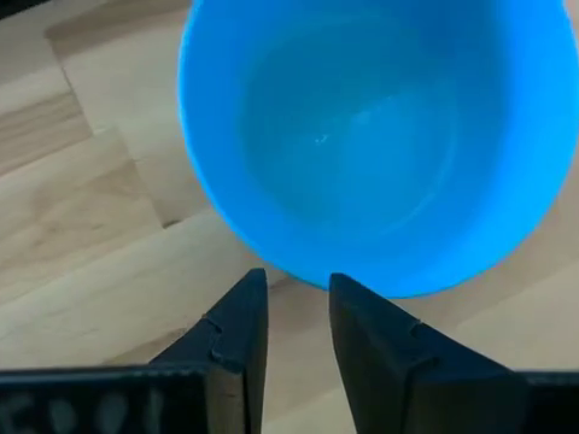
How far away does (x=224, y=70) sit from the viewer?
5.13 inches

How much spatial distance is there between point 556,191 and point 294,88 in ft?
0.31

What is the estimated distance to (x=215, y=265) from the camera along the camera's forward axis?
15.3 centimetres

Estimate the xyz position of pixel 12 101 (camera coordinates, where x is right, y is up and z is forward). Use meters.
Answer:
(-0.105, 0.044, 0.141)

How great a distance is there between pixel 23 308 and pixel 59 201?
0.04m

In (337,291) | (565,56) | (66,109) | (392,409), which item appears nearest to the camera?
(392,409)

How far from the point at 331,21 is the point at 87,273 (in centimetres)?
13.4

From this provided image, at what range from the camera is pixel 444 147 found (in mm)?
158

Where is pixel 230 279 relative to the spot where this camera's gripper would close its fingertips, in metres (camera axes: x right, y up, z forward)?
(-0.027, -0.005, 0.044)

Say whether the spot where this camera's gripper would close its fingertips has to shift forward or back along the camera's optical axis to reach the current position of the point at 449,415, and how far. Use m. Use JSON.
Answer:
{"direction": "back", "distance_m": 0.059}

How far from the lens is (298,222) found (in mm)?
155

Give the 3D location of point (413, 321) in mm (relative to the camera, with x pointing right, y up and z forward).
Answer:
(24, -20, 77)

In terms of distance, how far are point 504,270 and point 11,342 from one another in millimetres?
202

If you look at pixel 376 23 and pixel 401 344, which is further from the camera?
pixel 376 23

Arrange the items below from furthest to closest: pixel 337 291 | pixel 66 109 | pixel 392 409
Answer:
1. pixel 66 109
2. pixel 337 291
3. pixel 392 409

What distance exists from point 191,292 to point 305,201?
5.8cm

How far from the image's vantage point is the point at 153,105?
14.9cm

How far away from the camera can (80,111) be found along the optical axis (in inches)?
5.69

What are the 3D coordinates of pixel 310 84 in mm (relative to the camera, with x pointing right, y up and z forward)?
(8, 52, 154)

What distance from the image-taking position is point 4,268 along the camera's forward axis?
0.14 m

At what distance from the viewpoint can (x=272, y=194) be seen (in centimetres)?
15.4

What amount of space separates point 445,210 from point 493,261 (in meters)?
0.03

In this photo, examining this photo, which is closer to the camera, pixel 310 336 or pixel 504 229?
pixel 504 229

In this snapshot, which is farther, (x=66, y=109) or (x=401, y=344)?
(x=66, y=109)

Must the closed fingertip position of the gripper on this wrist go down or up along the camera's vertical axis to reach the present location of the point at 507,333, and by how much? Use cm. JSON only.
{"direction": "down", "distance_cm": 3.0}

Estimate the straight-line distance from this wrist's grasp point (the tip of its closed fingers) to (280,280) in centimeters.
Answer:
4.8

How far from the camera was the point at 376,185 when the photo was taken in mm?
161
